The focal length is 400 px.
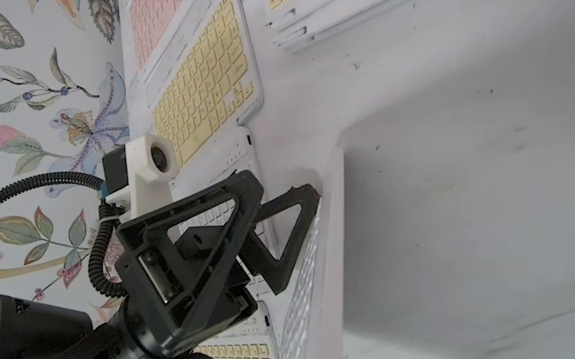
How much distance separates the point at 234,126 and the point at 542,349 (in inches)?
11.11

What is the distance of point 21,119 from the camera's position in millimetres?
610

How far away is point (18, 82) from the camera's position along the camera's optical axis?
0.61 meters

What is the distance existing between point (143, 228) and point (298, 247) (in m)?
0.12

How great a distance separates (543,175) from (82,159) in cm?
67.2

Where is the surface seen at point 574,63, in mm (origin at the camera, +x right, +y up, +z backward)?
(118, 44, -181)

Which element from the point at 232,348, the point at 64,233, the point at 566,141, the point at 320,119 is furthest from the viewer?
the point at 64,233

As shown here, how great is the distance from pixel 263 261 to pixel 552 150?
7.26 inches

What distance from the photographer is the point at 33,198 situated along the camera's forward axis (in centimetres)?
61.6

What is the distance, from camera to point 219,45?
39.6cm

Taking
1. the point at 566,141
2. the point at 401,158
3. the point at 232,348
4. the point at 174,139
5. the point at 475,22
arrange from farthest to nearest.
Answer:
the point at 174,139 > the point at 232,348 > the point at 401,158 > the point at 475,22 > the point at 566,141

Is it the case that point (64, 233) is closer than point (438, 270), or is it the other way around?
point (438, 270)

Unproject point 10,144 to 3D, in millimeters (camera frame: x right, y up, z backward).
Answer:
(-445, 52, -599)

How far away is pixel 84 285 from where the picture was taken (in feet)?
2.16

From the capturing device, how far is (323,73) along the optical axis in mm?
294

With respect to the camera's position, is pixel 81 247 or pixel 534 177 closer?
pixel 534 177

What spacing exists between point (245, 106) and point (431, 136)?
0.18 metres

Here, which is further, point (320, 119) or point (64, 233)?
point (64, 233)

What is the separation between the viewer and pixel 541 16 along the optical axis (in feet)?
0.62

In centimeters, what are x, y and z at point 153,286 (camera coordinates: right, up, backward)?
(-6.8, -5.0, -19.2)

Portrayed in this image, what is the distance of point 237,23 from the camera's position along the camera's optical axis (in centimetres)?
37.0

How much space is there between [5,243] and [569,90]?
27.96 inches

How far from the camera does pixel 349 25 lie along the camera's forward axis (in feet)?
0.89
